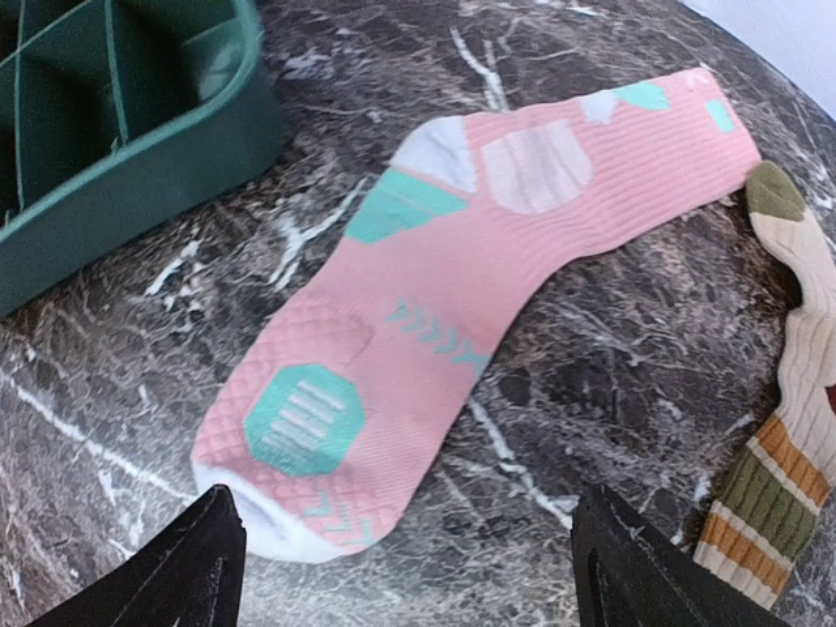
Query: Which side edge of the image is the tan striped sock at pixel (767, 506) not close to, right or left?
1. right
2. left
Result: 2.
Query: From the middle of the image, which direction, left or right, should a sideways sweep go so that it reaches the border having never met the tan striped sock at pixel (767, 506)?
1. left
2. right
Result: 1.
